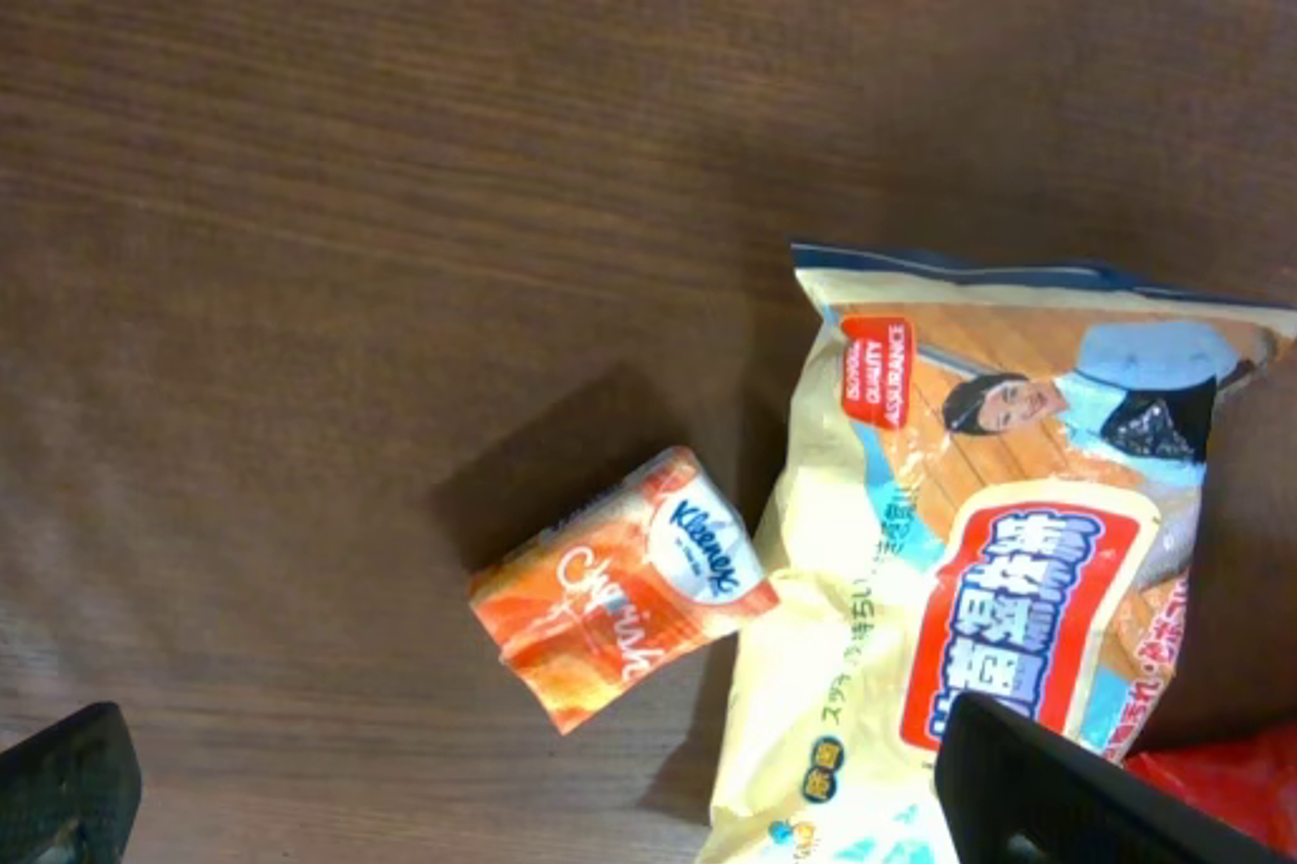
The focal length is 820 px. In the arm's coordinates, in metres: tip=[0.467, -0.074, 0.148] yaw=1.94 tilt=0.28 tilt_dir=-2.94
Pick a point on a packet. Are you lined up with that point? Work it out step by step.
Packet: pixel (975, 537)
Where the gripper would land: (515, 473)
Gap right in the image ~ 0.125 m
Gap up in the image ~ -0.011 m
Image right, in the arm's axes = (cos(yaw), sin(yaw)) = (cos(1.94), sin(1.94)) = (-0.361, 0.933)
Image up, in the arm's axes = (-sin(yaw), cos(yaw)) = (-0.933, -0.361)
Move = gap right * image right + gap up * image up = 0.125 * (-0.361, 0.933) + (-0.011) * (-0.933, -0.361) = (-0.035, 0.121) m
New position = tip + move = (0.467, -0.074) + (-0.035, 0.121) = (0.432, 0.047) m
Distance to move = sqrt((-0.035)**2 + 0.121**2) = 0.126 m
Lined up (within 0.02 m)? 0.126 >= 0.02, so no
